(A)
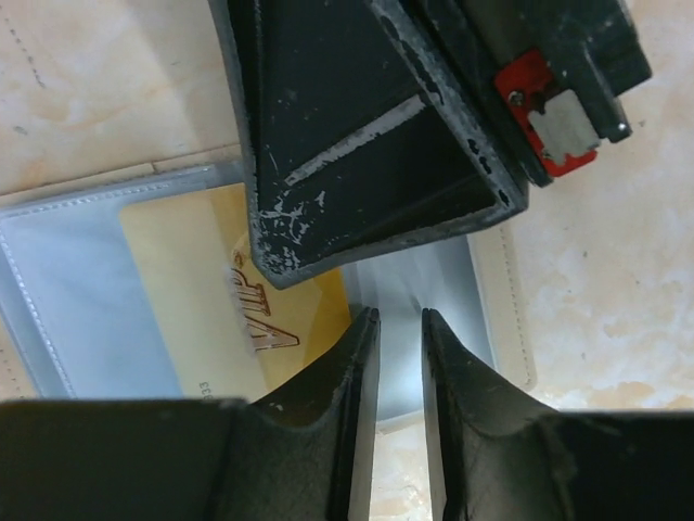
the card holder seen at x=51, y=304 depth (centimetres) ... 14.2
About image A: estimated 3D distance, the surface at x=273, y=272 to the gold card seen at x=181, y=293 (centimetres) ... 3.0
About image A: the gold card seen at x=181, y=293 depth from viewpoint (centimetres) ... 14.0
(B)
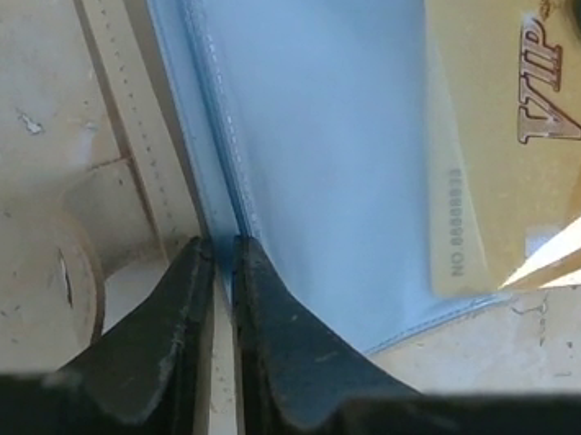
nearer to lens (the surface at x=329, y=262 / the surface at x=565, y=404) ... surface at x=565, y=404
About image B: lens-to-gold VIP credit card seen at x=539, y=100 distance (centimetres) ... 16.3
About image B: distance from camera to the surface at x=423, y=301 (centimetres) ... 16.8
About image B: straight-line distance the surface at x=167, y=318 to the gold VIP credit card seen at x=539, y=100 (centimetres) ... 10.5
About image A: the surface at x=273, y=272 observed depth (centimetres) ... 13.0
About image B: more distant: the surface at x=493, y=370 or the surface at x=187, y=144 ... surface at x=493, y=370
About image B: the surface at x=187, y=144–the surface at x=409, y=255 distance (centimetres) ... 5.6
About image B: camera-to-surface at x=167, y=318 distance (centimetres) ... 10.1
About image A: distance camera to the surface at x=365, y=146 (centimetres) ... 9.1
